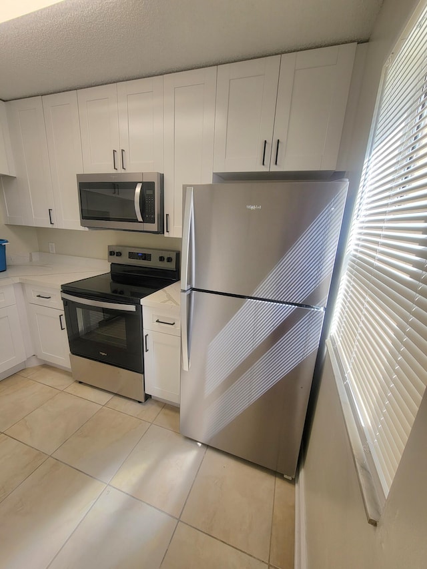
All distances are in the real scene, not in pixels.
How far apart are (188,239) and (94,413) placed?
1.60m

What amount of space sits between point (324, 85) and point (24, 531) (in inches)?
110

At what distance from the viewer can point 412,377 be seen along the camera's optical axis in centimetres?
47

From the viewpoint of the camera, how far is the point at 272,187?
108 cm

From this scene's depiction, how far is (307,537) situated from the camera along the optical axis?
104cm

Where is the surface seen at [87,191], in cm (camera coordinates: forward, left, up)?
(190, 103, 76)

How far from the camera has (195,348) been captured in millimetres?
1396

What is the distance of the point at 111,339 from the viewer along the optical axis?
1.85 meters

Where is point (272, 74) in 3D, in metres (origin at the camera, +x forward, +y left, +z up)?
(1.37, -0.35, 1.24)

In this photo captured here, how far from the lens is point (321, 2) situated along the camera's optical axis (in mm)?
1044

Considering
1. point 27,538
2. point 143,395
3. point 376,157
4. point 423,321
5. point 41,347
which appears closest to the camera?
point 423,321

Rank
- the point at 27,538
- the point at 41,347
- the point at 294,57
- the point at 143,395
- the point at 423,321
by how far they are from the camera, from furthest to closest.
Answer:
1. the point at 41,347
2. the point at 143,395
3. the point at 294,57
4. the point at 27,538
5. the point at 423,321

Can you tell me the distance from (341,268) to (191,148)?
128 centimetres

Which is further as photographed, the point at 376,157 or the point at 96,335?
the point at 96,335

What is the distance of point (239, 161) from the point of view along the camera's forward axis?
1.54 m

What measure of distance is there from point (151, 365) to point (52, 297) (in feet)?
3.50

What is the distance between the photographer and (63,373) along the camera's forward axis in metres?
2.29

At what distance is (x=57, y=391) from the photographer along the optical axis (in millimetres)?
2047

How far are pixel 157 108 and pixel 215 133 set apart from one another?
492 millimetres

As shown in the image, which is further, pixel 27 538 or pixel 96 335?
pixel 96 335

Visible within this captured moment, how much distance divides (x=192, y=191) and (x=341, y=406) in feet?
3.71

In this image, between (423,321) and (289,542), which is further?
(289,542)

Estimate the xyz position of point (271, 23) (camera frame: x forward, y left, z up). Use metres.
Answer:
(1.17, -0.29, 1.31)
